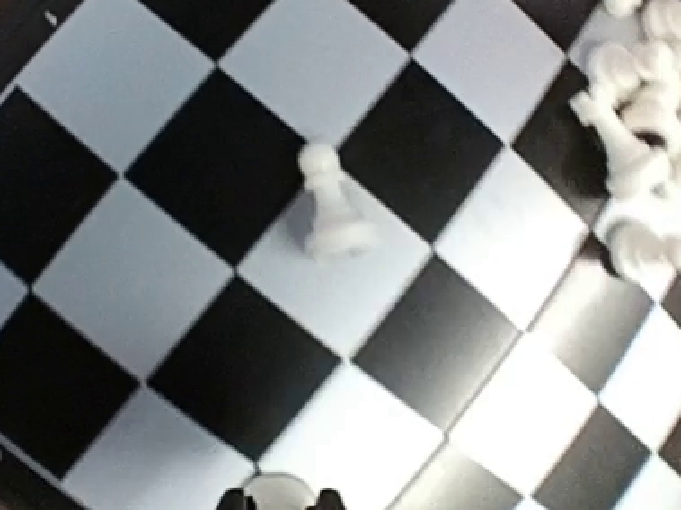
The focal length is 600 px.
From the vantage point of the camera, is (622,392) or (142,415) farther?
(622,392)

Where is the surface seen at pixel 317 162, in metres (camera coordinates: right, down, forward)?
(-0.005, -0.019, 0.123)

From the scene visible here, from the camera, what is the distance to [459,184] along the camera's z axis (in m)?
0.138

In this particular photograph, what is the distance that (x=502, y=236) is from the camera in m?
0.141

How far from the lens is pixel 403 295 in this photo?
13.6 centimetres

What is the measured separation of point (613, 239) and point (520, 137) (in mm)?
38

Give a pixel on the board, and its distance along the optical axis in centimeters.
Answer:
(223, 169), 12.5 centimeters

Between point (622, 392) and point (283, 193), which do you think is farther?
point (622, 392)

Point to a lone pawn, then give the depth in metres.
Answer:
(329, 205), 0.122 metres

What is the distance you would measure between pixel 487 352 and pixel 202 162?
8.0cm

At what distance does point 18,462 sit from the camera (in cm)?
11.7

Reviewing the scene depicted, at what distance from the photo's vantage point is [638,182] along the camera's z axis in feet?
0.440

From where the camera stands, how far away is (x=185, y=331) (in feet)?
0.410

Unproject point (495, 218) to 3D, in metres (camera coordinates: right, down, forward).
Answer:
(0.037, -0.008, 0.141)

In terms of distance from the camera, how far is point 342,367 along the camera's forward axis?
0.133 metres

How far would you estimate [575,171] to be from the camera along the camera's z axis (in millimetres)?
146

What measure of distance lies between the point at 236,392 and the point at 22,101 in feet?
0.258

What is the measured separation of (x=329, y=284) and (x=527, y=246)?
5.0 cm
